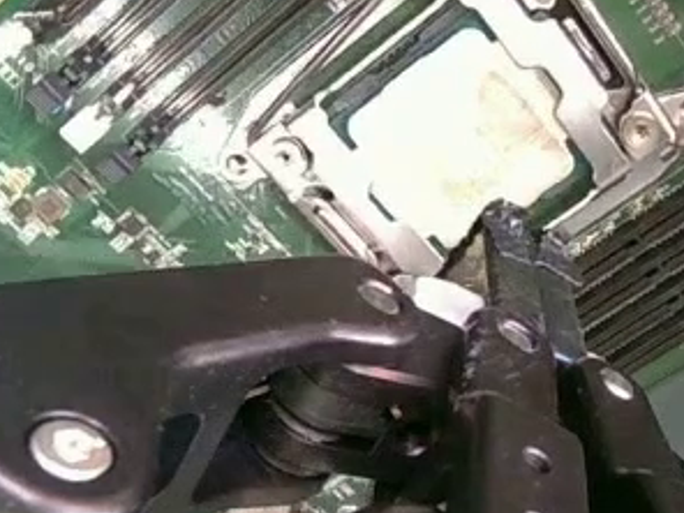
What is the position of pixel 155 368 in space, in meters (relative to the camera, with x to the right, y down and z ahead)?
(-0.016, 0.010, 0.084)

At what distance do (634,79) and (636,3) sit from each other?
17mm

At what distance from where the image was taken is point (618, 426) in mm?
111

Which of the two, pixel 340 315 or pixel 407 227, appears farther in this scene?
pixel 407 227

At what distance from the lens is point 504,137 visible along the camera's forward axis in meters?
0.212

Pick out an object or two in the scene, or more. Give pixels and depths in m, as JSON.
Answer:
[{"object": "cpu", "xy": [451, 128], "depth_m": 0.212}]

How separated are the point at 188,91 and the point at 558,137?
0.282 ft

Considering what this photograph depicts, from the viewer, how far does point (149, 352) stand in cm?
8.6

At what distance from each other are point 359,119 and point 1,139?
0.088 metres

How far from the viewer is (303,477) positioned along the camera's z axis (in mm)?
108

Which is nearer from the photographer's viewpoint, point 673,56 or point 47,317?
point 47,317

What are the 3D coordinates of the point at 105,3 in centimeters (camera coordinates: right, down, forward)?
(-5.1, -5.5, 21.1)

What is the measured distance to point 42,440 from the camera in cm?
7.1

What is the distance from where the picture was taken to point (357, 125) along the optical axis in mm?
214

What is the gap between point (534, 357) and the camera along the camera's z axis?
0.401ft

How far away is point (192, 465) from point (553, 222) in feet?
0.479

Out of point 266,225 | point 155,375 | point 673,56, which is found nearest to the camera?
point 155,375

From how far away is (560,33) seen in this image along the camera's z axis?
20.2 centimetres
